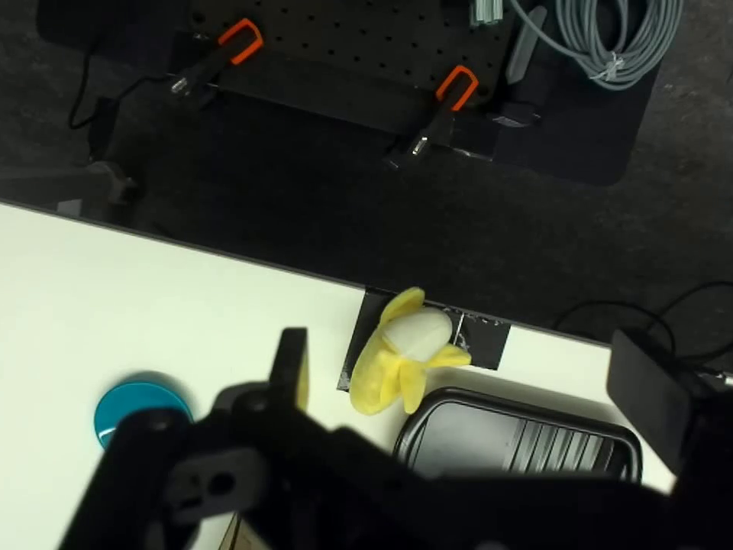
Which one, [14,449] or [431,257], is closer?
[14,449]

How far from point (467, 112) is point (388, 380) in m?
0.271

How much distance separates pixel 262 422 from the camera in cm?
10.9

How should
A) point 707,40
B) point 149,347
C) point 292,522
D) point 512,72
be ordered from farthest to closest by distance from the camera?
point 707,40, point 149,347, point 512,72, point 292,522

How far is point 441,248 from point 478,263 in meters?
0.095

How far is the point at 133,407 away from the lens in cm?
55.7

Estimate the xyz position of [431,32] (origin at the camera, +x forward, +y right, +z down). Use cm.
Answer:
(52.7, 6.0, -22.7)

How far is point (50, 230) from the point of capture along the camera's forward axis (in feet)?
1.740

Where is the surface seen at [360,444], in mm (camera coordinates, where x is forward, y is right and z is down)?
(95, -1, 29)

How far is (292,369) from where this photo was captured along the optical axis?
0.427 ft

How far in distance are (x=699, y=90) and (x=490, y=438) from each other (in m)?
1.104

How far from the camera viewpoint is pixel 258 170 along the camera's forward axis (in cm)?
131.4

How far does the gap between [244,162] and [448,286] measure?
568mm

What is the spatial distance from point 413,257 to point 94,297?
0.888m

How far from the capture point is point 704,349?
1.423 m

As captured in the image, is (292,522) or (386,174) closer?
(292,522)

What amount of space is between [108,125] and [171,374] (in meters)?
0.943

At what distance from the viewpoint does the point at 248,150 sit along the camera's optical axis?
1.304m

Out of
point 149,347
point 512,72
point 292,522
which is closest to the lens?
point 292,522

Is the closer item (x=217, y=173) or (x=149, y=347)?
(x=149, y=347)

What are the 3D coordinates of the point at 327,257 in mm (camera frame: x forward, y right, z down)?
(1348, -96, -43)

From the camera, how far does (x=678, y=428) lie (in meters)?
0.130

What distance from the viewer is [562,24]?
509mm
